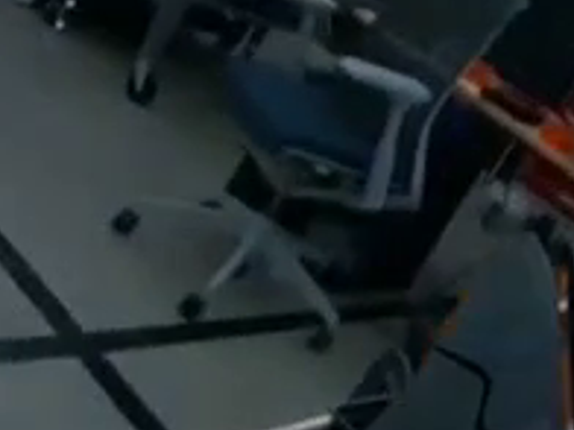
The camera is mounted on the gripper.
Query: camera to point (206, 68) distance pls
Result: 4.19 meters.
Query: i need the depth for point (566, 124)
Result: 2.99 meters.
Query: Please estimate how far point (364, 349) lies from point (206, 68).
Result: 1.79 meters.
